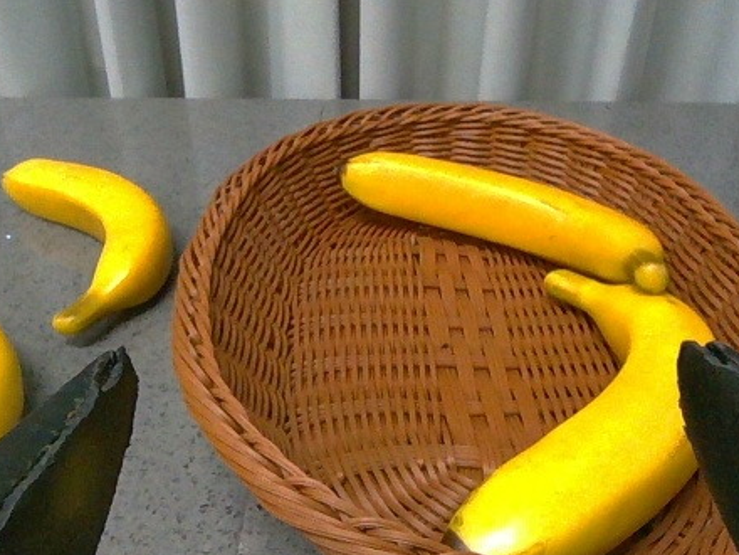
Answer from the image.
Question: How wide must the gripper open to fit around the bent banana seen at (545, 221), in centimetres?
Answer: 3.8 centimetres

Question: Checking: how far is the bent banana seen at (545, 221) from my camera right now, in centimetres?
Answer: 35.8 centimetres

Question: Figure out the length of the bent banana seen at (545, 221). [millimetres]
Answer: 177 millimetres

